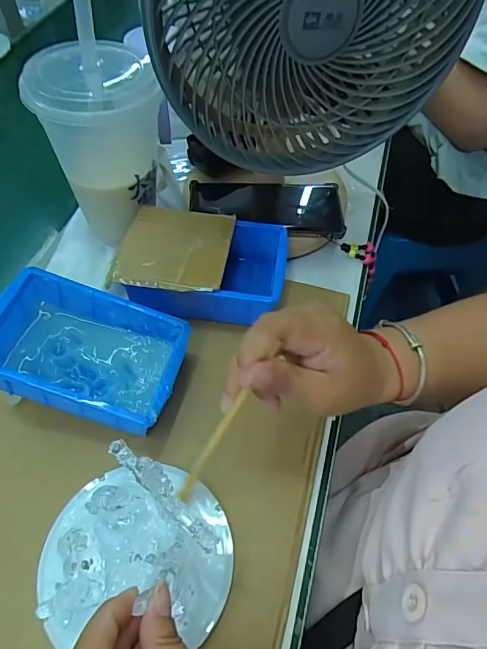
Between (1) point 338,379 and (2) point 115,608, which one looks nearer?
(2) point 115,608

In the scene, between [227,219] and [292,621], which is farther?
[227,219]

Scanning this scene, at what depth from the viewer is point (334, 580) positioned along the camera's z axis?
347 millimetres

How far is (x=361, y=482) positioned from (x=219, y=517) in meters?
0.155

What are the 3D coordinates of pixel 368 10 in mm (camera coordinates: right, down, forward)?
(83, -208, 293)

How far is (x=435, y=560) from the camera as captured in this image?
198 millimetres

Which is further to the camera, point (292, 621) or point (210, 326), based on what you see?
point (210, 326)

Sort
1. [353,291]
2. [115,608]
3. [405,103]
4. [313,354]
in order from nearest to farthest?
[115,608]
[313,354]
[405,103]
[353,291]

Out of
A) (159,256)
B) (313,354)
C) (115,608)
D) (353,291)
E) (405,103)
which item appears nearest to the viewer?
(115,608)

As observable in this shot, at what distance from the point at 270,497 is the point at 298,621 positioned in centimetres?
8.1

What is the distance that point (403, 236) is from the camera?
875mm

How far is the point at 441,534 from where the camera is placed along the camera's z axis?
0.203m

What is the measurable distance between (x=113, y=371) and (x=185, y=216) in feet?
0.536

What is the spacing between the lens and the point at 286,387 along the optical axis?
25.8 cm

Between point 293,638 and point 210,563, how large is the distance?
72 mm

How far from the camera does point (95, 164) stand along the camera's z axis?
15.46 inches

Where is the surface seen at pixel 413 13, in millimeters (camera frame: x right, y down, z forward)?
(115, -209, 298)

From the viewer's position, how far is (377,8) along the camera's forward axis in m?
0.293

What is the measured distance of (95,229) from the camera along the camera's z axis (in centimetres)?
48.0

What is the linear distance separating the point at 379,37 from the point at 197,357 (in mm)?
287

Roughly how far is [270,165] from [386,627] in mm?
316

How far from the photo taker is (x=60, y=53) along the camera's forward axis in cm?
37.4

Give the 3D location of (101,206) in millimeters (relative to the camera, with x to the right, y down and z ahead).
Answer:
(-141, -118, 443)
